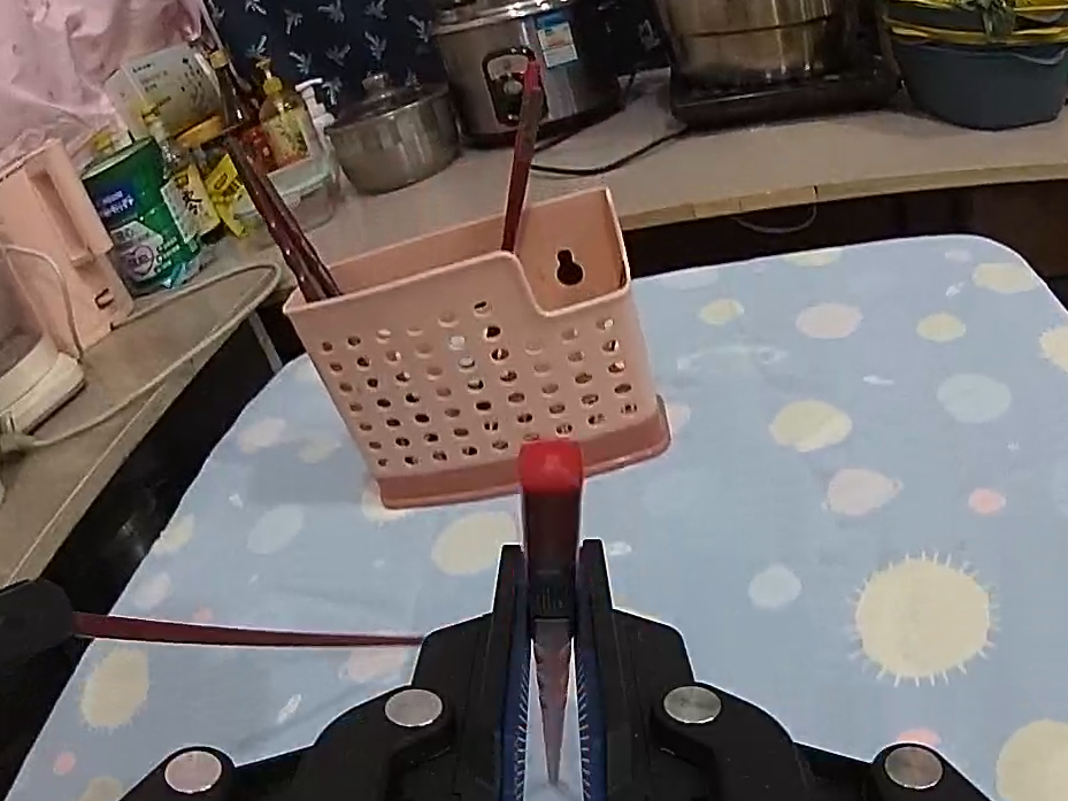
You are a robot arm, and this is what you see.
- What would you say the width of the pink perforated utensil holder at x=451, y=349 is? I need it in cm. Roughly is fine. Number only.
= 18
- If I'm looking through this camera, how far away is the pink perforated utensil holder at x=451, y=349? I need it in cm. Roughly is fine. Number only.
= 37
